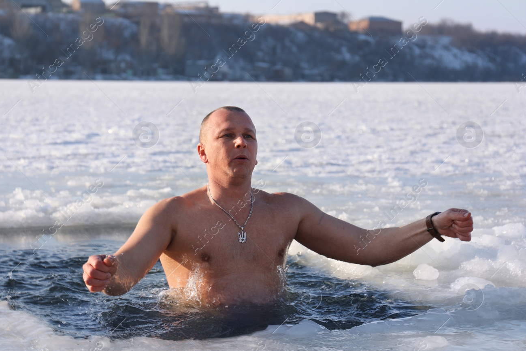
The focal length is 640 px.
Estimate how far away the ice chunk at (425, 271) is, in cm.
395.9
